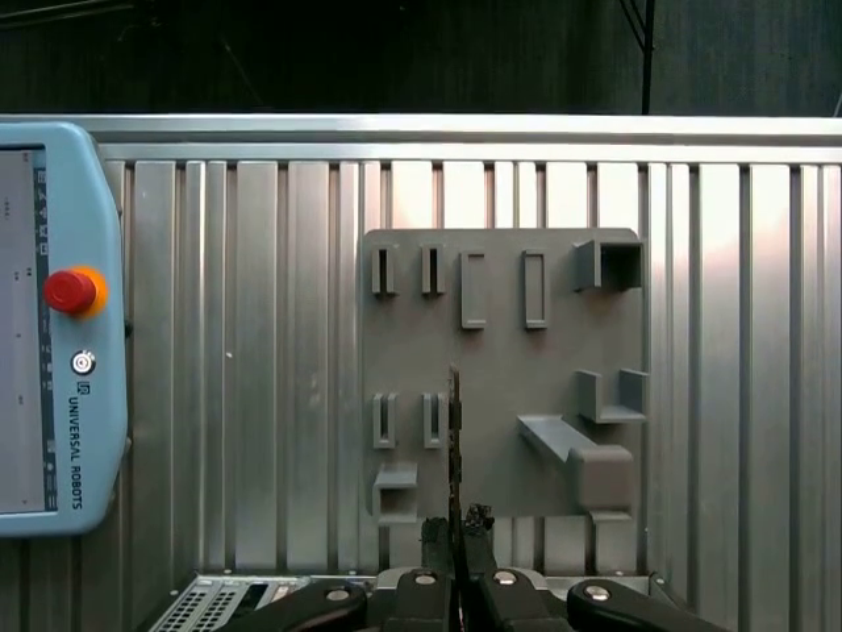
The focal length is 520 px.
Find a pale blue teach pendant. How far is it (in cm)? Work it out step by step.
Pixel: (53, 331)
Opposite edges: (63, 123), (63, 533)
Apparent size = 533 − 123 = 410 px
True size ≈ 28.9 cm
Depth = focal length × true size / apparent size = 520 × 28.9 / 410 = 36.7 cm
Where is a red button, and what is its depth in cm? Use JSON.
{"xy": [70, 291], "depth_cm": 34.3}
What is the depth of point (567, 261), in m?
0.39
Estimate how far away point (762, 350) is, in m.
0.40
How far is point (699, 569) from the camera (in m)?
0.40
